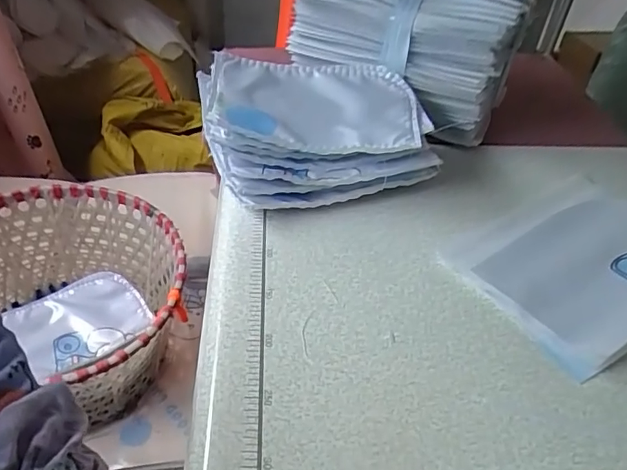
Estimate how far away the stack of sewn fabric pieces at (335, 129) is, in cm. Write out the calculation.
Opposite edges: (204, 129), (432, 129)
Actual size ≈ 23.7 cm
Size in pixels = 432 - 204 = 228 px
Focal length ≈ 520 px
Distance from the camera = focal length · actual size / size in pixels = 520 · 23.7 / 228 = 54.1 cm
